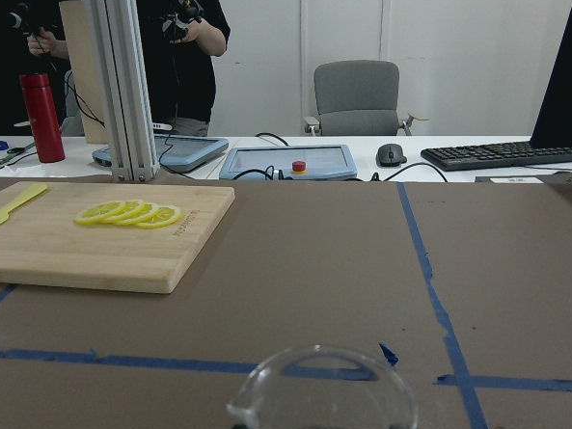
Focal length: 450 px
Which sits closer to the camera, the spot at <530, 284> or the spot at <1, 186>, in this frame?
The spot at <530, 284>.
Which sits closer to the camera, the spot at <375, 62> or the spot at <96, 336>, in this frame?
The spot at <96, 336>.
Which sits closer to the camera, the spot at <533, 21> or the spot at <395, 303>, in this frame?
The spot at <395, 303>.
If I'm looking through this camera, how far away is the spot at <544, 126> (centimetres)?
About 66.6cm.
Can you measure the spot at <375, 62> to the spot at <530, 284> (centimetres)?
About 202.3cm.
